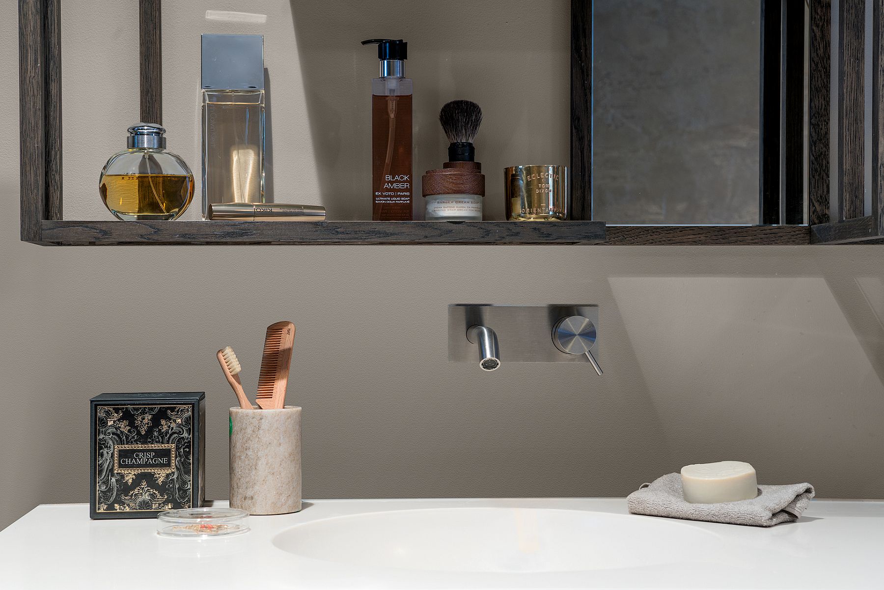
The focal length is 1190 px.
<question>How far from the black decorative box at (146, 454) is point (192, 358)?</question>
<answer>0.6 ft</answer>
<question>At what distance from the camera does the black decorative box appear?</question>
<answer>3.8 ft</answer>
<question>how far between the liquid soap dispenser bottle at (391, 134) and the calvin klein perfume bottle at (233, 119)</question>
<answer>0.5 ft</answer>
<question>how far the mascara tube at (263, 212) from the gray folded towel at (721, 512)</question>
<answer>1.7 ft</answer>
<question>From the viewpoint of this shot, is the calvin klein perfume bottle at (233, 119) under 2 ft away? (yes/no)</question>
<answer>no</answer>
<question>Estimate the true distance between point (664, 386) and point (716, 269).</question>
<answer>0.5 ft</answer>
